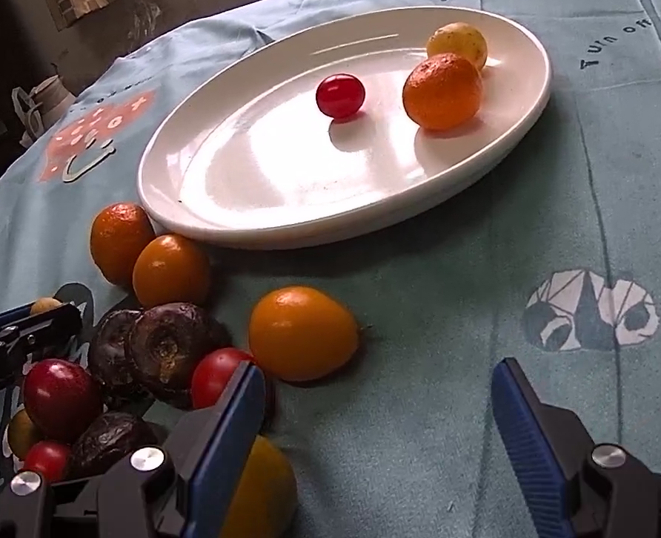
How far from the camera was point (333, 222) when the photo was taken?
0.171 metres

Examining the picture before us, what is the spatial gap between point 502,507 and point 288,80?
0.324 metres

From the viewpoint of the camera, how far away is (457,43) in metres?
0.244

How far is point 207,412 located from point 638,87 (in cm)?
25.4

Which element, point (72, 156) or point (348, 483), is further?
point (72, 156)

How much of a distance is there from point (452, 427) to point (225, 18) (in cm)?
64.7

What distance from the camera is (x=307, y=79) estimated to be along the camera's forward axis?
0.331 meters

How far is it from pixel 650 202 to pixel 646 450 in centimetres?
10.0

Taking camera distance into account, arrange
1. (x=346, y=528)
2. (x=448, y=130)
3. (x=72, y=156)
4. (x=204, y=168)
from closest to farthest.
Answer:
1. (x=346, y=528)
2. (x=448, y=130)
3. (x=204, y=168)
4. (x=72, y=156)

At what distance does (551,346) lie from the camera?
5.51 inches

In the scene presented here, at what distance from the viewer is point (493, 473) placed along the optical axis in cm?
12.0

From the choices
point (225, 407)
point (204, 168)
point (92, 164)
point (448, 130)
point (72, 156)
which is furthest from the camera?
point (72, 156)

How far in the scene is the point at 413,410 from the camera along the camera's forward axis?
0.475 ft

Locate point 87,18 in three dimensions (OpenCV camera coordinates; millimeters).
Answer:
(-807, -784, 1153)

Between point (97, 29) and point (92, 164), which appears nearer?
point (92, 164)

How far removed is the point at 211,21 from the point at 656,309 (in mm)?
697

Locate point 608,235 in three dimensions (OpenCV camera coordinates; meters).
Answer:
(0.105, -0.012, 0.150)

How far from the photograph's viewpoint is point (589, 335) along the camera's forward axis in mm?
134

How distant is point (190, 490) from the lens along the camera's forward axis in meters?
0.074

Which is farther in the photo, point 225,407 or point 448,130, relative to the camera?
point 448,130

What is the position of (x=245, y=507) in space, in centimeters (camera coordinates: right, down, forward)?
(-2.5, 6.7, 11.4)

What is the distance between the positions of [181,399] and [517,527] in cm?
13.2

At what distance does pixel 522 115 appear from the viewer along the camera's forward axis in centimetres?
17.9
